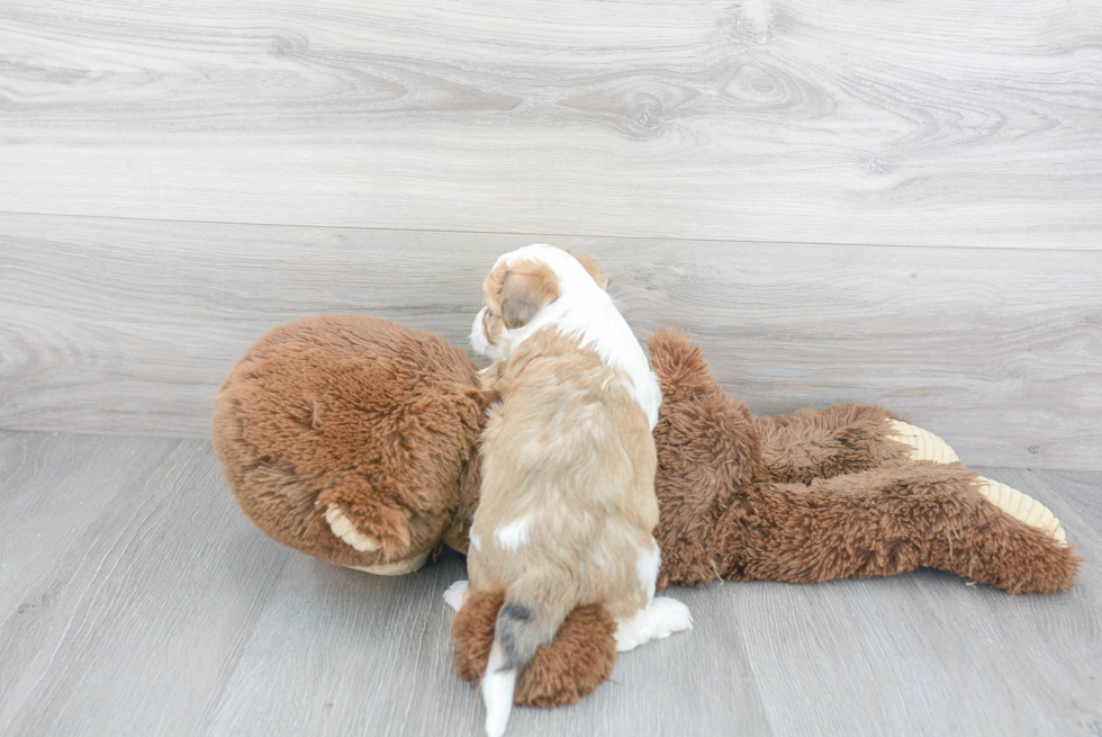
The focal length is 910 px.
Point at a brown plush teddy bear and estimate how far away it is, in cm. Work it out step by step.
Location: (720, 484)
Edge pixels: (214, 437), (1077, 558)
Span in the image = √((1077 - 214)² + (558 - 437)²) = 871 px
True span ≈ 56.0 cm
Distance from the camera = focal length · true span / span in the image = 910 · 56.0 / 871 = 58.5 cm
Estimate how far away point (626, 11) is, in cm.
62.5
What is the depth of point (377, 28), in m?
0.627
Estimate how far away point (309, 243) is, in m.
0.674
